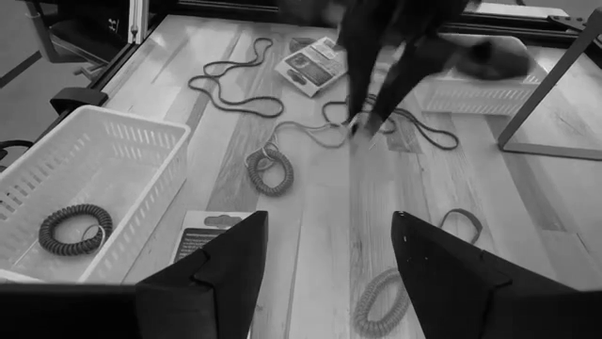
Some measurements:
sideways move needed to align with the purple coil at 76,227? 20.5 cm left
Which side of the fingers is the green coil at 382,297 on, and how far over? 5.3 cm right
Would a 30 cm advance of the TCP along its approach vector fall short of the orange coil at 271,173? no
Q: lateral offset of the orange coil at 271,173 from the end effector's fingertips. 4.2 cm left
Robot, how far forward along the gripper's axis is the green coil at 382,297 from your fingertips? 9.3 cm
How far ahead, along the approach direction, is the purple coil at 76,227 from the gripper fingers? 13.1 cm
